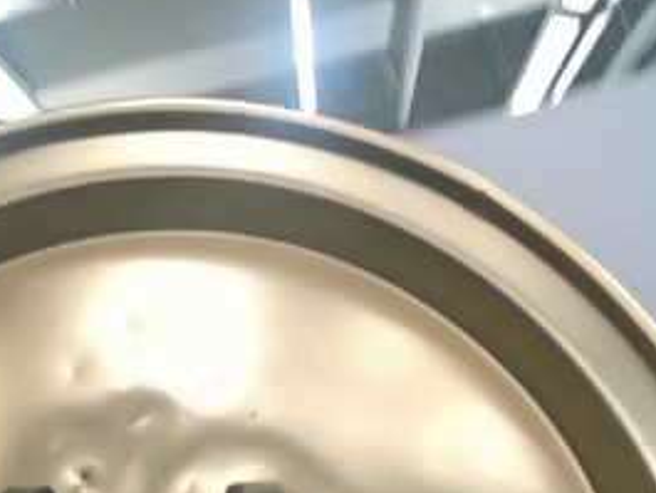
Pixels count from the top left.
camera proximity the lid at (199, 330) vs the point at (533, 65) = lid at (199, 330)
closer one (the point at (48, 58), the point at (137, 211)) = point at (137, 211)
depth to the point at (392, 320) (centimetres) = 14.9
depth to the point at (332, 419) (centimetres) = 14.5
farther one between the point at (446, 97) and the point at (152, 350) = point at (446, 97)
